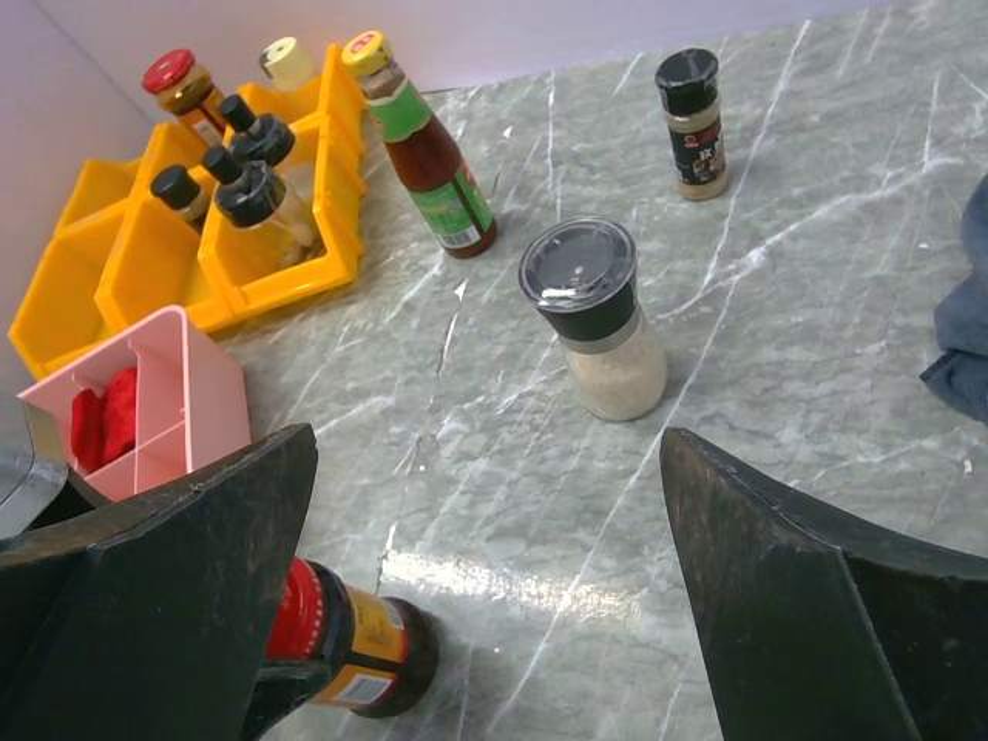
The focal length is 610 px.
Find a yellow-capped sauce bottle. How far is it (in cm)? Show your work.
Location: (423, 153)
Endpoints: (362, 34), (476, 255)
Size in the image = sqrt((476 - 362)^2 + (255 - 34)^2) = 249 px
Physical size: about 19.0 cm
Depth = focal length * physical size / size in the image = 610 * 19.0 / 249 = 46.5 cm
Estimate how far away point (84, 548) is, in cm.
7.4
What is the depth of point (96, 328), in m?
0.680
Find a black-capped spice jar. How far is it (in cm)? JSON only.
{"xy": [687, 73], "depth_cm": 39.7}
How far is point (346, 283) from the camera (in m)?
0.575
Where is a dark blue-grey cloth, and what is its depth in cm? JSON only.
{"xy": [959, 377], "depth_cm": 33.6}
